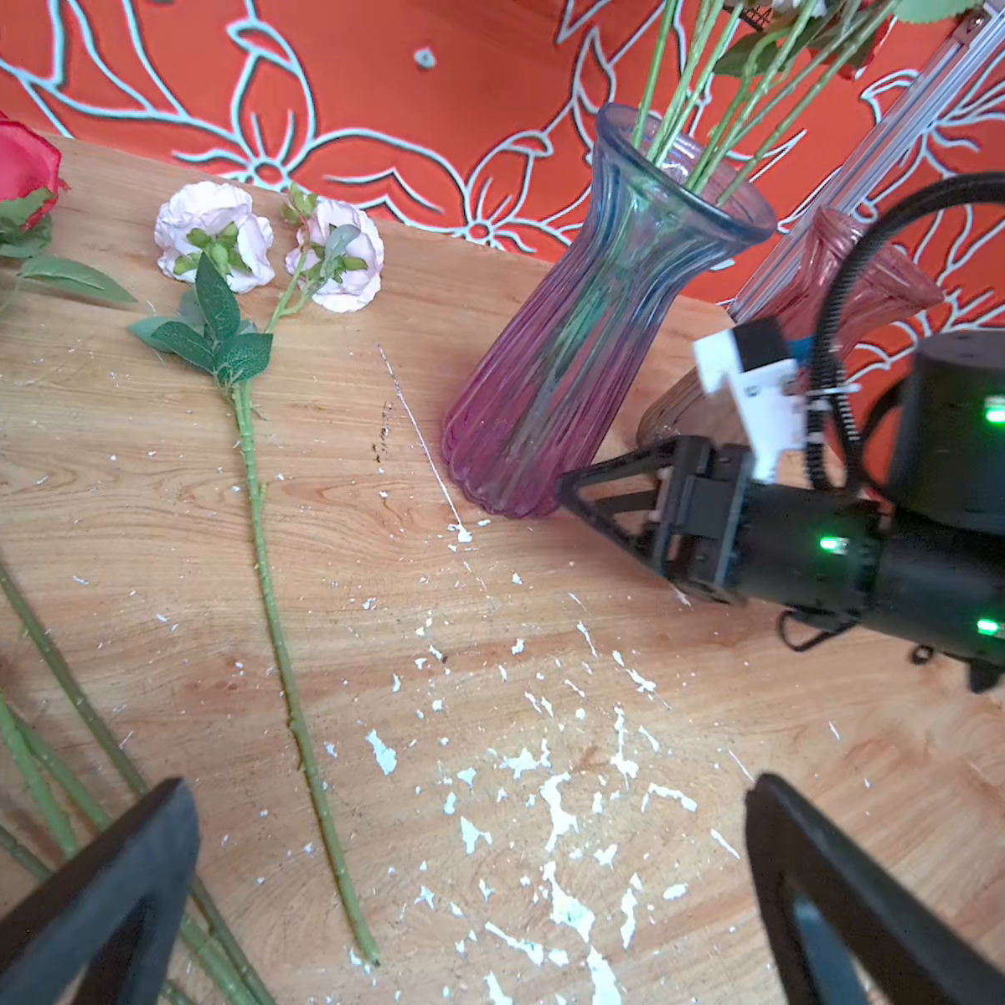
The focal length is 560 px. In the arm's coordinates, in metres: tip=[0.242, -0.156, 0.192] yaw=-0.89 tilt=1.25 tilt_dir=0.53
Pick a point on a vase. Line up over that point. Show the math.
Vase: at (540, 399)
Where the gripper would land: (276, 941)
Offset right in the picture ≈ 0.088 m
Offset up in the picture ≈ 0.239 m
Picture right, in the arm's axes = (cos(yaw), sin(yaw)) = (cos(-0.89), sin(-0.89)) = (0.629, -0.777)
Picture up, in the arm's axes = (-sin(yaw), cos(yaw)) = (0.777, 0.629)
Move = offset right × picture right + offset up × picture up = 0.088 × (0.629, -0.777) + 0.239 × (0.777, 0.629) = (0.241, 0.082) m
Target = tip + move = (0.242, -0.156) + (0.241, 0.082) = (0.483, -0.074) m
Distance to move = √(0.241² + 0.082²) = 0.255 m
Lined up before moving (within 0.02 m)? 0.255 ≥ 0.02, so no
